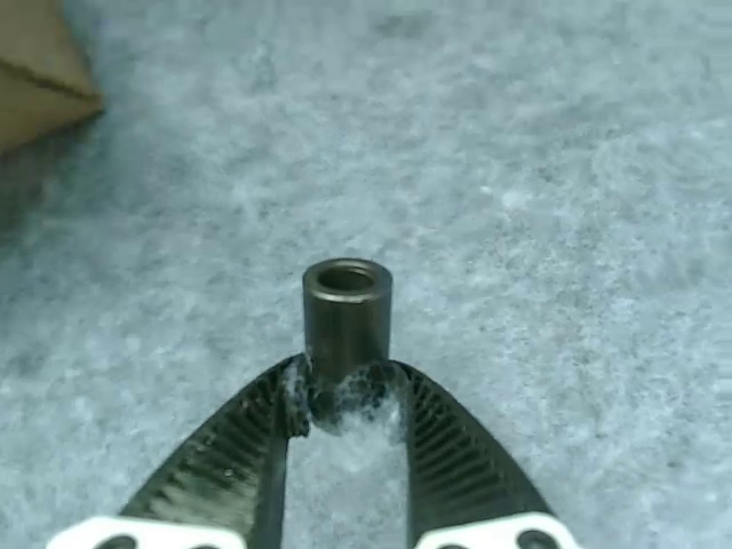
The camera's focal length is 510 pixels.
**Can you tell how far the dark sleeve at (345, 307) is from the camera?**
3.9 in.

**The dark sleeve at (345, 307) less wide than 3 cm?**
Yes.

